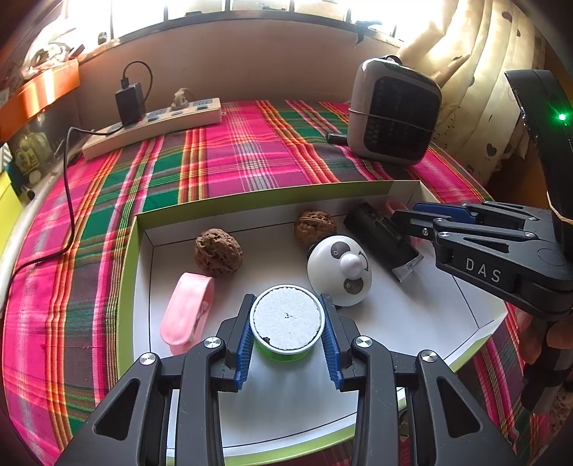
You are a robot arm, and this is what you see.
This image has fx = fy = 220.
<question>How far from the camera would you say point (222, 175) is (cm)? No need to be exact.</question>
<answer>roughly 21 cm</answer>
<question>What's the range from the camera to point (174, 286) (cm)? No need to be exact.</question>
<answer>roughly 13 cm</answer>
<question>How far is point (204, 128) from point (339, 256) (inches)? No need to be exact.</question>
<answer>roughly 11 in</answer>
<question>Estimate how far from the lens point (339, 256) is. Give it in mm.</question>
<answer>roughly 130 mm</answer>
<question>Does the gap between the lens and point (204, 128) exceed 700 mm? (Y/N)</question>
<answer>N</answer>
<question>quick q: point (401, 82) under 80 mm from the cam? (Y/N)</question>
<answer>N</answer>
